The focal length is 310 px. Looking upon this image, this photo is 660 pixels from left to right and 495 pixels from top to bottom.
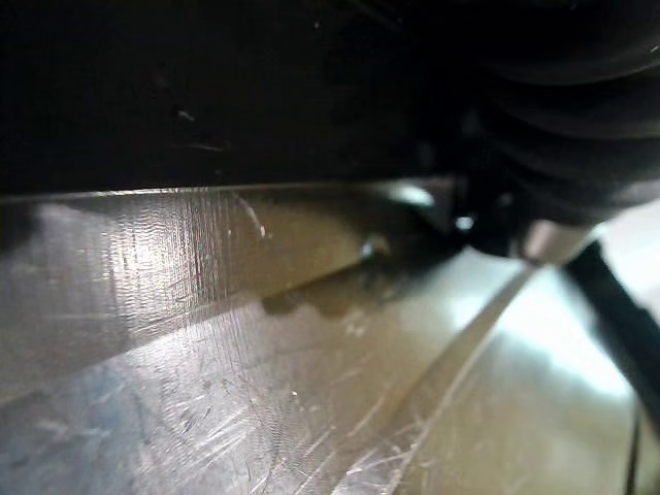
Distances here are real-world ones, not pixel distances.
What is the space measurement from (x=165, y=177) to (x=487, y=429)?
0.12 meters

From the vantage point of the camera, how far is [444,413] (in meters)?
0.09

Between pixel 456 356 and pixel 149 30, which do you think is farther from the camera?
pixel 456 356

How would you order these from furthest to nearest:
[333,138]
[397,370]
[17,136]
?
[397,370]
[333,138]
[17,136]

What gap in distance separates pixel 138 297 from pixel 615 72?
0.07 meters

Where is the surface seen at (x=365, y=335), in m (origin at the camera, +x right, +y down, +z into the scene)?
(0.006, 0.018, 0.073)

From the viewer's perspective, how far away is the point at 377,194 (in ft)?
0.23

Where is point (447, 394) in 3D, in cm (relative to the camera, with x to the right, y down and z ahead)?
(3.2, 4.1, 9.4)

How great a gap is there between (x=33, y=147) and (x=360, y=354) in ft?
0.21

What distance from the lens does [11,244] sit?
3.4 centimetres

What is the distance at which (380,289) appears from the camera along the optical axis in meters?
0.07

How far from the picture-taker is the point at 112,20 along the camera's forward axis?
3.8 centimetres

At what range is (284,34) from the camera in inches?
1.94

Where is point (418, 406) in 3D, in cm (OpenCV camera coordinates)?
(2.1, 4.1, 8.5)

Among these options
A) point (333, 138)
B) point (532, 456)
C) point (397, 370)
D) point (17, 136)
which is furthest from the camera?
point (532, 456)

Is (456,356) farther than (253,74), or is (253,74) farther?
(456,356)

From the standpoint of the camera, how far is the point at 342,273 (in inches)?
2.64

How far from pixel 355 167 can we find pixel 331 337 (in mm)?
36

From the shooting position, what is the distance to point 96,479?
0.133ft

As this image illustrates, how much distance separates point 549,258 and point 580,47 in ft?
0.15

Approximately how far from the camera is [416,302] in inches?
3.32

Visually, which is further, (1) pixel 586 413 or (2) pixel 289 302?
(1) pixel 586 413
